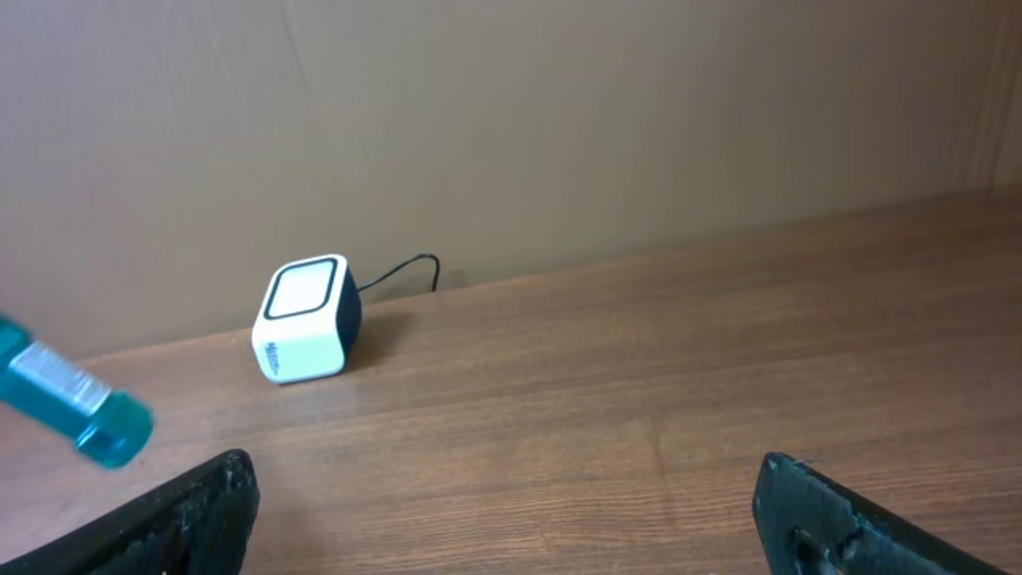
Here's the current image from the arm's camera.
In a nearest-first ordering of the white barcode scanner at column 310, row 313 and the green-lidded jar at column 93, row 414 by distance from the camera, would placing the green-lidded jar at column 93, row 414 first be correct or wrong?

correct

To make 'the green-lidded jar at column 93, row 414 is ___ the camera than the white barcode scanner at column 310, row 313' false, which would you put in the blank, closer to or farther from?

farther from

Reading the image line by line, starting at the top like a page of text, which of the green-lidded jar at column 93, row 414 or the white barcode scanner at column 310, row 313 comes earlier?

the white barcode scanner

With the origin at the white barcode scanner at column 310, row 313 and x increasing to the left in the image, is the green-lidded jar at column 93, row 414's x coordinate positive or negative?

positive

An arm moving in from the image's left side grabs the first object it reaches horizontally. Which is it, the green-lidded jar at column 93, row 414 or the white barcode scanner at column 310, row 313?

the green-lidded jar

